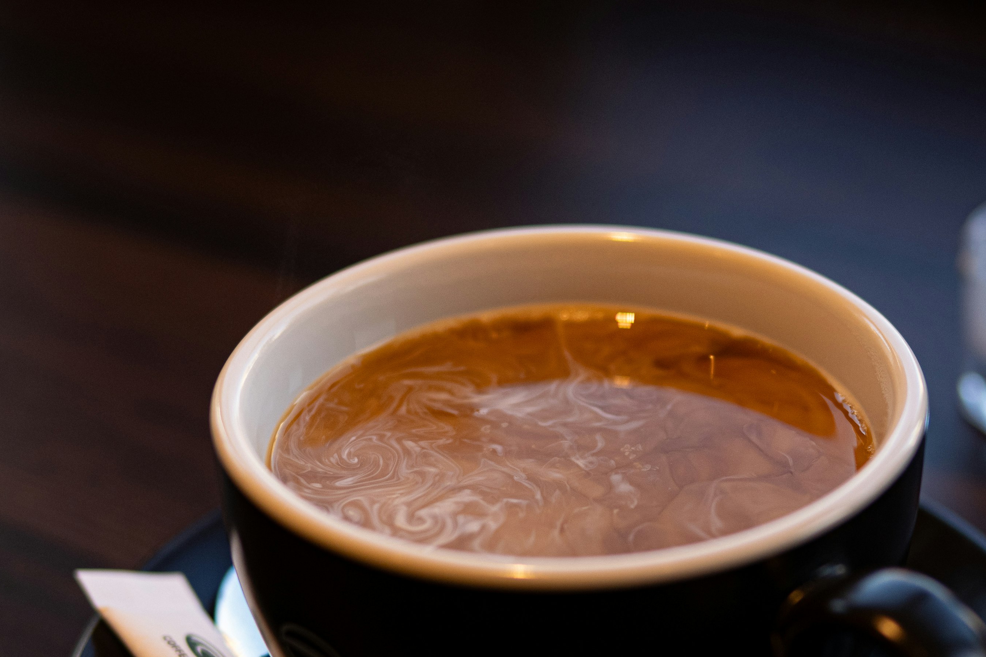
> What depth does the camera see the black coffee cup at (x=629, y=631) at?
The camera is 24.3 centimeters from the black coffee cup at (x=629, y=631).
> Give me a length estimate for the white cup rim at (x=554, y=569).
About 9.4 centimeters, I think.
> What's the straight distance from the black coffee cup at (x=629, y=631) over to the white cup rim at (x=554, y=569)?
Somewhere around 1.3 centimeters.
